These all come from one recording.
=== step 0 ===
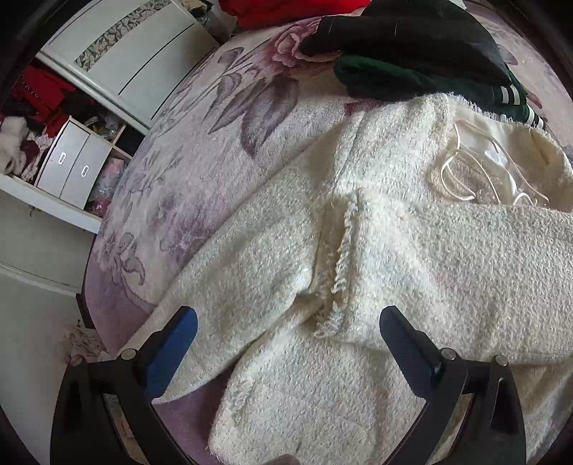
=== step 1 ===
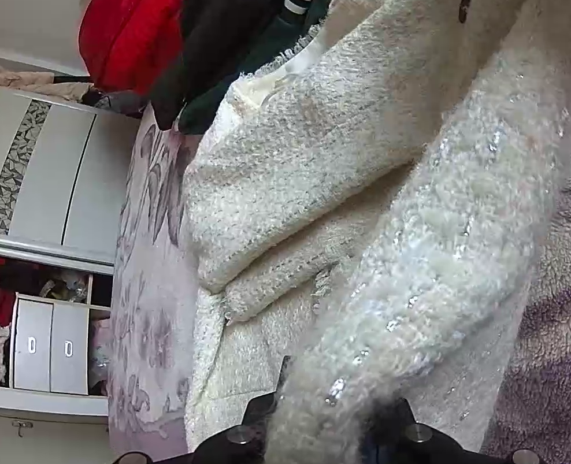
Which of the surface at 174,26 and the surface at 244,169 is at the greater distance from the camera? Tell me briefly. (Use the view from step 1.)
The surface at 174,26.

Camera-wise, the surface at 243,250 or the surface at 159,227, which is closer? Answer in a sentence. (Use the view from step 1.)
The surface at 243,250 is nearer.

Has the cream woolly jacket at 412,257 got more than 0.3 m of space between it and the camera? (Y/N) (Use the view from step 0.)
N

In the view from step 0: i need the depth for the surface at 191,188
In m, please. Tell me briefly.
About 0.372 m.

